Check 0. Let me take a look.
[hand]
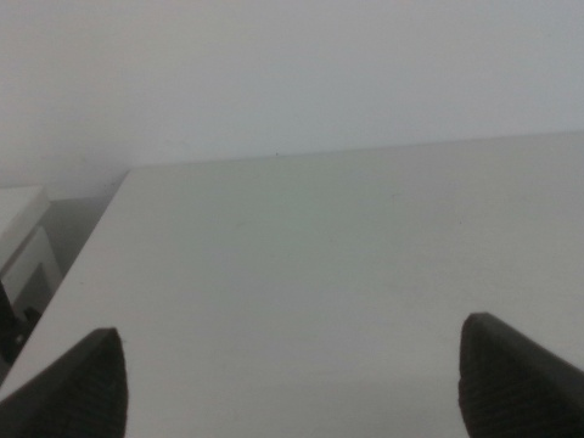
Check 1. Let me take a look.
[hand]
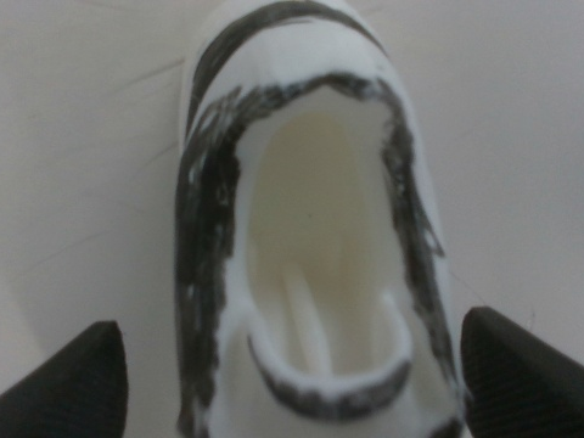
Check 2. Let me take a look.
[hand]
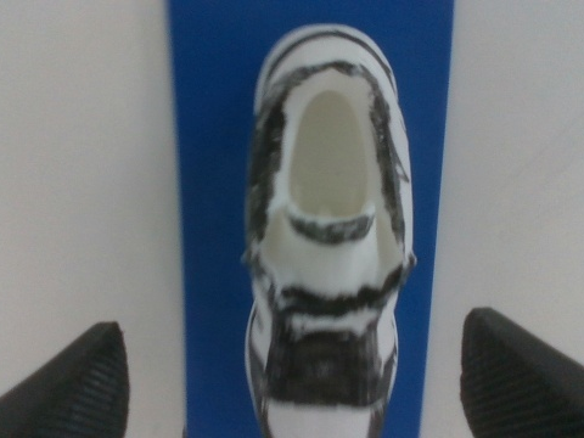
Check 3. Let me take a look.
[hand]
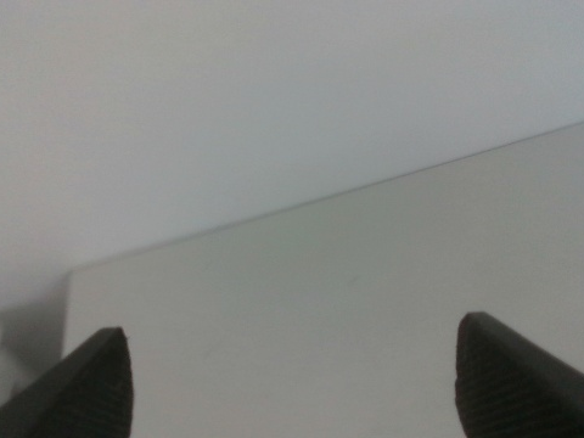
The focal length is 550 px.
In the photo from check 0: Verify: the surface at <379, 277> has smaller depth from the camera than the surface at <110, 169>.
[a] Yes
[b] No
[a]

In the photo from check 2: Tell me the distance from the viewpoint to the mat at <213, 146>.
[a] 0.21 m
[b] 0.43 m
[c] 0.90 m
[a]

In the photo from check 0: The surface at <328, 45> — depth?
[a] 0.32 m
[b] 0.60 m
[b]

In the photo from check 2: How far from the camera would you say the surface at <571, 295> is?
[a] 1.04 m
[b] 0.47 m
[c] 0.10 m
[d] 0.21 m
[d]

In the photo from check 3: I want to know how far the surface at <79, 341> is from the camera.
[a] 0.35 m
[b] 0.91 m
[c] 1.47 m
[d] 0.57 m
[d]

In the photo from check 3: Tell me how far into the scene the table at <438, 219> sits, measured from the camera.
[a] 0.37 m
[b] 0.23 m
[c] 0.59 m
[c]

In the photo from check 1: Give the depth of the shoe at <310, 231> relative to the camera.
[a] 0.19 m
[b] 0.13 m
[b]

